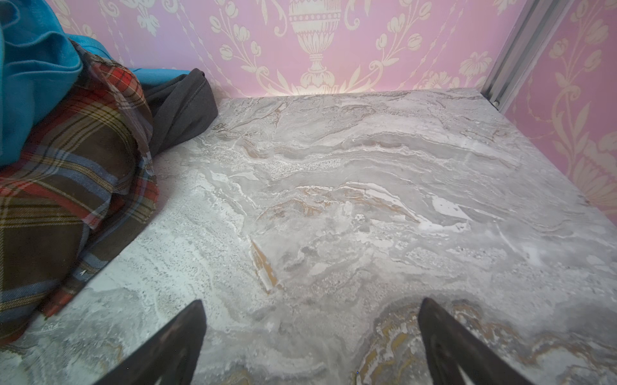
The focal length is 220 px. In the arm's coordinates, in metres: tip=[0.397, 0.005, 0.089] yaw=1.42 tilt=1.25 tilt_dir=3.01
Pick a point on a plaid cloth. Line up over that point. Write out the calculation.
Plaid cloth: pixel (80, 191)
Where the gripper would land: (314, 351)
Gap right in the picture ≈ -0.191 m
Gap up in the picture ≈ 0.098 m
Picture right, in the arm's axes = (cos(yaw), sin(yaw)) = (cos(1.42), sin(1.42)) = (0.150, 0.989)
Picture up, in the arm's axes = (-sin(yaw), cos(yaw)) = (-0.989, 0.150)
Move = gap right * picture right + gap up * picture up = -0.191 * (0.150, 0.989) + 0.098 * (-0.989, 0.150) = (-0.126, -0.174) m
Target = tip + move = (0.397, 0.005) + (-0.126, -0.174) = (0.271, -0.169) m
Distance to move = sqrt((-0.126)^2 + (-0.174)^2) = 0.215 m
Lined up to begin with (within 0.02 m)? 0.215 >= 0.02, so no
